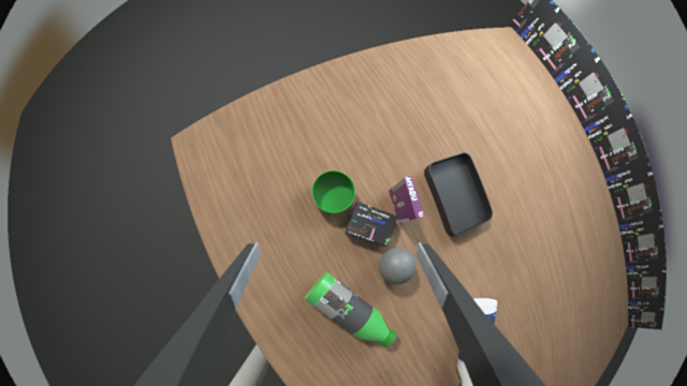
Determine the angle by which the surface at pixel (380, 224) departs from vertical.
90°.
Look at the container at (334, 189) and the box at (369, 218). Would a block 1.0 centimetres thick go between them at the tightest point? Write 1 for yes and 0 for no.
0
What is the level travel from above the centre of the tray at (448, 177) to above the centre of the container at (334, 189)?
22.6 centimetres.
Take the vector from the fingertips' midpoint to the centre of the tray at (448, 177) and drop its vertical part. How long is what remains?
24.9 centimetres.
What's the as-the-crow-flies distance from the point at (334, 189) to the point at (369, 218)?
7.6 centimetres.
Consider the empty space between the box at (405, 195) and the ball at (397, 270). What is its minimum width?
4.0 centimetres.
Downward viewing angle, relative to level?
77°.
